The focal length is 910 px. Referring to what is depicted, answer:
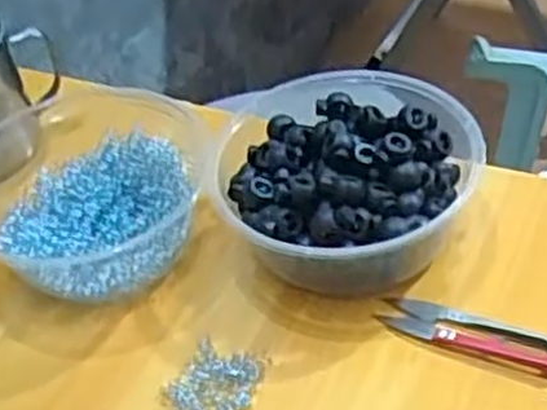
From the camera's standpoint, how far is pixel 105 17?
99.0 cm

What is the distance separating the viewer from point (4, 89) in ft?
1.900

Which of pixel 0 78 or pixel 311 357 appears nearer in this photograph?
pixel 311 357

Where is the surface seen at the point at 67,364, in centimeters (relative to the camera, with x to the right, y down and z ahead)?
(-10.6, 8.3, 47.9)

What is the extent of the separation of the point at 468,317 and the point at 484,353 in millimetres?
24

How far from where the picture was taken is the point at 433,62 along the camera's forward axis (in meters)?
1.681

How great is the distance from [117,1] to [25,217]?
53.9 cm

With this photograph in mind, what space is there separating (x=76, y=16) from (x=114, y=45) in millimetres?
67

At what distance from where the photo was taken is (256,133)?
1.688 feet

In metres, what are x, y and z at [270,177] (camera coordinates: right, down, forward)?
(-0.001, -0.014, 0.477)

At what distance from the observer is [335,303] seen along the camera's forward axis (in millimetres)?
471

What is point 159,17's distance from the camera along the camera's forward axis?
1.087 m

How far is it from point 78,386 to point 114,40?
604 mm

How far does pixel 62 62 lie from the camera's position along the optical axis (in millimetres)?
939

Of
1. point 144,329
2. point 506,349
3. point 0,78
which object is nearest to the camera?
point 506,349

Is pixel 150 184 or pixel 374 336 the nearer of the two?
pixel 374 336

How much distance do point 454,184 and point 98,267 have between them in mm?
194

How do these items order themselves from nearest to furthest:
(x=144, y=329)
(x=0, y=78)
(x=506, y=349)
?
(x=506, y=349)
(x=144, y=329)
(x=0, y=78)

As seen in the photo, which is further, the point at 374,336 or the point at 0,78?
the point at 0,78

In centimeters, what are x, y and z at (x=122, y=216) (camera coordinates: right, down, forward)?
(-8.3, 0.7, 51.5)

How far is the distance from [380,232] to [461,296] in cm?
6.6

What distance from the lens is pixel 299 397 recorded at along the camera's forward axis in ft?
1.453

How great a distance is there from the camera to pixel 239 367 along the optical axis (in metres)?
0.451
